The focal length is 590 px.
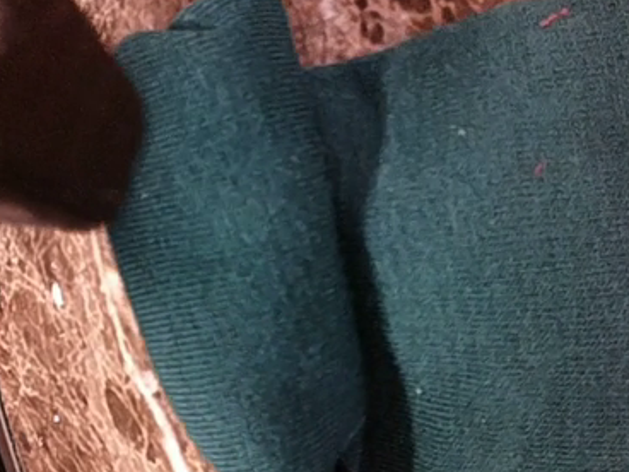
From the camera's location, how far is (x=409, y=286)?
0.07 meters

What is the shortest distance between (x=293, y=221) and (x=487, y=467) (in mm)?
41

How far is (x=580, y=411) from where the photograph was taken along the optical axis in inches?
2.53

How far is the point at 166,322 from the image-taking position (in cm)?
7.1

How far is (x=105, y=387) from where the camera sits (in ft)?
0.40

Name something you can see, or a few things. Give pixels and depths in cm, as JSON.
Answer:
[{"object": "teal sock", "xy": [518, 269], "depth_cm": 6.7}]

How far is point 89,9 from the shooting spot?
0.11 metres

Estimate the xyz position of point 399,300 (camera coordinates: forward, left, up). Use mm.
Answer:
(76, -11, -8)

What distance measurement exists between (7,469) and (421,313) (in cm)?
14.5

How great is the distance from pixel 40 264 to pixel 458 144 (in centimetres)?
10.1

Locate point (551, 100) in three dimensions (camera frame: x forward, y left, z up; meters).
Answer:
(0.064, -0.028, 0.016)

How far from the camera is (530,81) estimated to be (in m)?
0.07

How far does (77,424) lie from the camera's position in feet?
0.42

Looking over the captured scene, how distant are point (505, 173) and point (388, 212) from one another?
1.6 centimetres

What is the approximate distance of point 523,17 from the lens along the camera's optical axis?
2.55 inches
